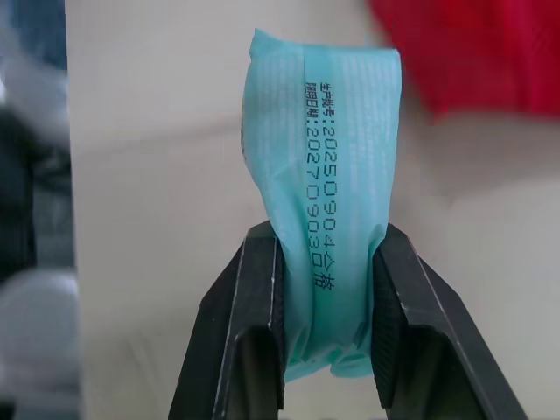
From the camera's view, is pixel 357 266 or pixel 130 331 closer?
pixel 357 266

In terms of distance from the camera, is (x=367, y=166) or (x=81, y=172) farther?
(x=81, y=172)

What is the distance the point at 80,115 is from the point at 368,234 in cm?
17.4

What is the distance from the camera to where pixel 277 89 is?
0.079m

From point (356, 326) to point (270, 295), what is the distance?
2.3 centimetres

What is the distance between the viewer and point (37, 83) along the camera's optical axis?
14.20 inches

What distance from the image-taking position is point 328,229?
7.1cm

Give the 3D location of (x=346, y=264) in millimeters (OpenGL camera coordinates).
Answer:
(14, -11, -70)

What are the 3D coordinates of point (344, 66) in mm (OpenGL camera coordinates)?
(15, 34, -80)

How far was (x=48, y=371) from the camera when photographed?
25.3 centimetres

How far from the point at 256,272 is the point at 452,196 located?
0.384 feet

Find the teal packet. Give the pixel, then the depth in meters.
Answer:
[329, 130], 0.075 meters

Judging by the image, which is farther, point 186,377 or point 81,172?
point 81,172

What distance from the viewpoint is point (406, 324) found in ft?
0.192

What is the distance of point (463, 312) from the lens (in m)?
0.061

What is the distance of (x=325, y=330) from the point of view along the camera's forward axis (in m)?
0.072

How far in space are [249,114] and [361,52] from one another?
3.1cm

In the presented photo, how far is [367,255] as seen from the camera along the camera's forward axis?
2.79 inches
